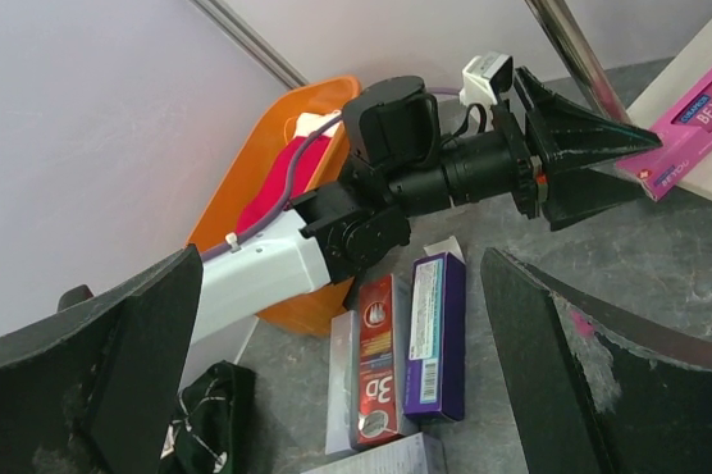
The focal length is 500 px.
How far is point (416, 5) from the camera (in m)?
0.702
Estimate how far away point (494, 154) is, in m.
0.405
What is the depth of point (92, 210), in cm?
76.4
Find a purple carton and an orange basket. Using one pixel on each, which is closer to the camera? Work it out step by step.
Purple carton: pixel (433, 395), depth ≈ 50.4 cm
Orange basket: pixel (305, 314), depth ≈ 67.3 cm
Comparison: 50.4 < 67.3
Closer: purple carton
